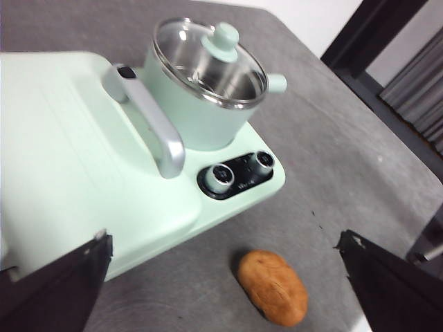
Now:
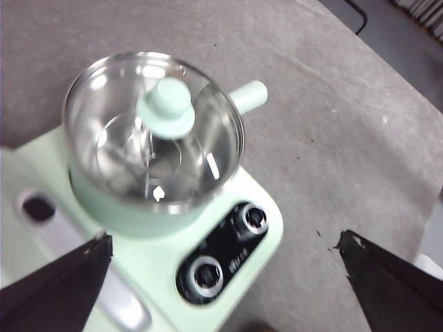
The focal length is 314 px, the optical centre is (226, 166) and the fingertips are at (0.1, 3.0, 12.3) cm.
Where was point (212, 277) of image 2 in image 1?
[226, 177]
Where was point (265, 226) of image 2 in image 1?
[271, 168]
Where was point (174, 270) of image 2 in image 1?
[196, 171]
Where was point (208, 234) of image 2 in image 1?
[226, 160]
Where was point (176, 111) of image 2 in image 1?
[227, 42]
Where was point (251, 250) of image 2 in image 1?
[257, 182]
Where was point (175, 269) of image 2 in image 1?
[197, 171]
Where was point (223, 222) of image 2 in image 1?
[238, 159]
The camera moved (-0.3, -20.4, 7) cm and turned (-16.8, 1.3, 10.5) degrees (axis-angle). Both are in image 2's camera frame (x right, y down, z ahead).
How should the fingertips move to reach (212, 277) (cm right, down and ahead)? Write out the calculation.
Same point in image 1: (226, 177)
Lens distortion: small
Without the rotation = (226, 177) rotated by (16.8, -1.3, -10.5) degrees = (212, 84)
Disparity in y = 84 − 277 = -193 px
Pixels from centre = 84 − 166 = -82 px
Depth = (focal length × move down − pixels from centre × move ahead) / disparity = (314 × (-20.4) − (-82) × 7) / (-193) = (-6405.6 − (-574)) / (-193) = -5831.6 / (-193) = 30.2 cm
Right of the camera = (x − centre x) × depth / focal length = (212 − 226) × 30.2 / 314 = -1.3 cm
Down from the camera = (y − centre y) × depth / focal length = (277 − 166) × 30.2 / 314 = 10.7 cm
From the fingertips = (right, down, depth) − fingertips = (-1.3, 10.7, 30.2) − (0.1, 3.0, 12.3) = (-1.4, 7.7, 17.9) cm
Between the fingers? no
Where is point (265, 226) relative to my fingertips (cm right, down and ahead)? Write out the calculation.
Same point in image 1: (271, 168)
Lens distortion: small
Without the rotation = (271, 168) rotated by (16.8, -1.3, -10.5) degrees = (257, 66)
Disparity in y = 66 − 226 = -160 px
Pixels from centre = 66 − 166 = -100 px
Depth = (focal length × move down − pixels from centre × move ahead) / disparity = (314 × (-20.4) − (-100) × 7) / (-160) = (-6405.6 − (-700)) / (-160) = -5705.6 / (-160) = 35.7 cm
Right of the camera = (x − centre x) × depth / focal length = (265 − 226) × 35.7 / 314 = 4.4 cm
Down from the camera = (y − centre y) × depth / focal length = (226 − 166) × 35.7 / 314 = 6.8 cm
From the fingertips = (right, down, depth) − fingertips = (4.4, 6.8, 35.7) − (0.1, 3.0, 12.3) = (4.3, 3.8, 23.4) cm
Between the fingers? no
